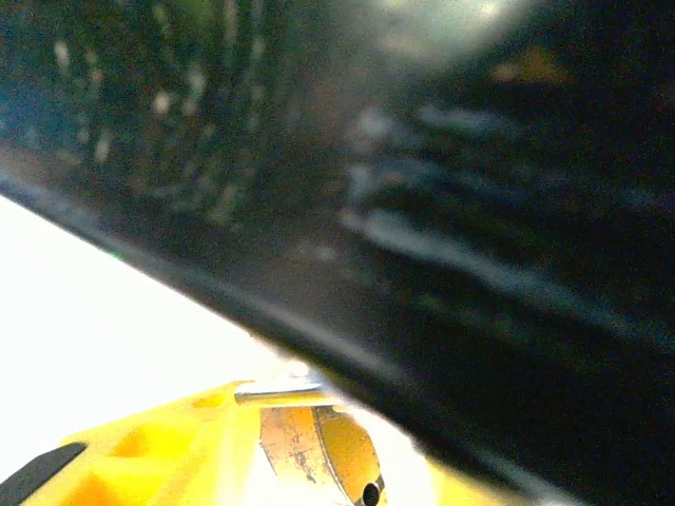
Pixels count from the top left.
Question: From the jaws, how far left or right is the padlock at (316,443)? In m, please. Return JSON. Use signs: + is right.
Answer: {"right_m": -0.005}

